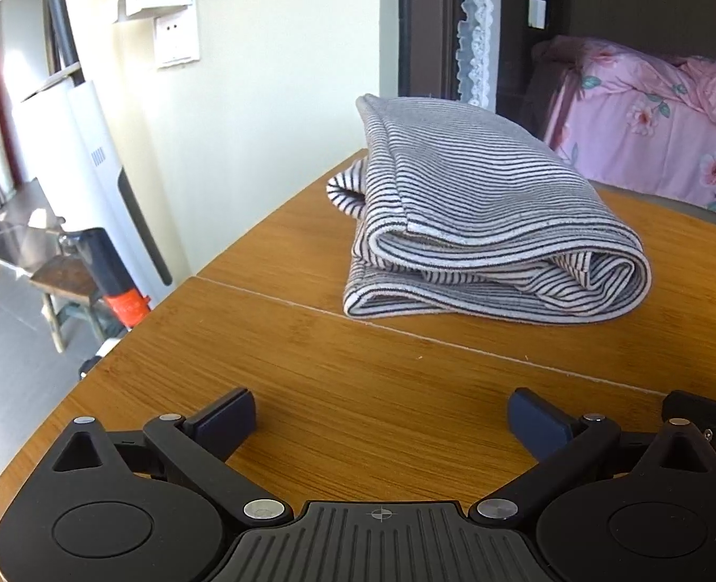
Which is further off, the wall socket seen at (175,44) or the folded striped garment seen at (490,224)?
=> wall socket
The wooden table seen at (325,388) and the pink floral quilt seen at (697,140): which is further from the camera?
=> pink floral quilt
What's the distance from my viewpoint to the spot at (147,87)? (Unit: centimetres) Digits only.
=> 58.6
